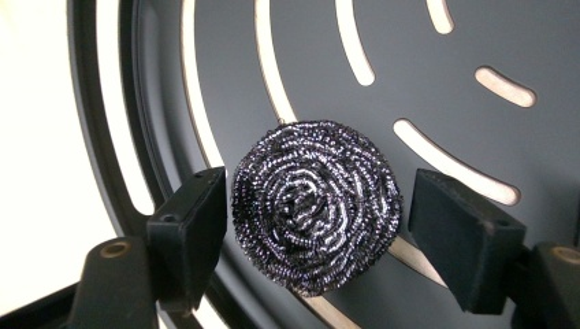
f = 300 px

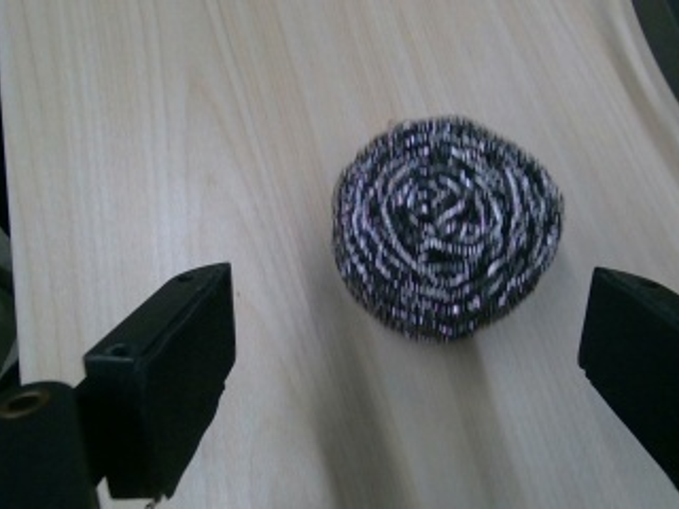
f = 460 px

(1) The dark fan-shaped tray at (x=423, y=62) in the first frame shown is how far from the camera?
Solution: approximately 13.2 centimeters
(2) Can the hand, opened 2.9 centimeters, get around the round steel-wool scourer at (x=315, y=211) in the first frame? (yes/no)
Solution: no
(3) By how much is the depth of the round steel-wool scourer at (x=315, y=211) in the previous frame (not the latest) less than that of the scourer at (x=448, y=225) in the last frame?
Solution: 3.3 centimeters
